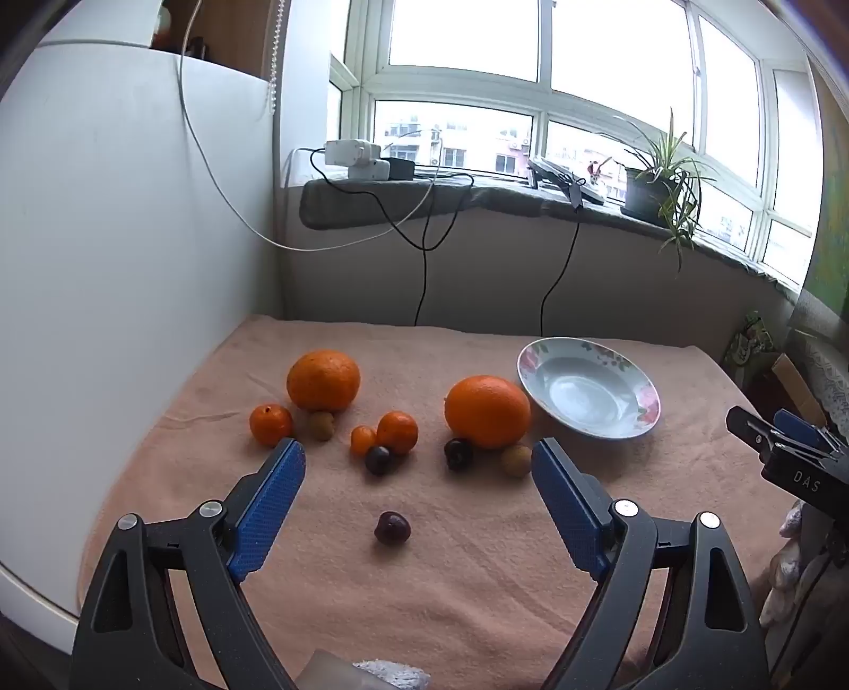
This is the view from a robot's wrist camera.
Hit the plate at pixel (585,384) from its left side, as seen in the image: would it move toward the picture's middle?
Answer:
no
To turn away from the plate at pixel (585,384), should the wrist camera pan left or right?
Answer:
left
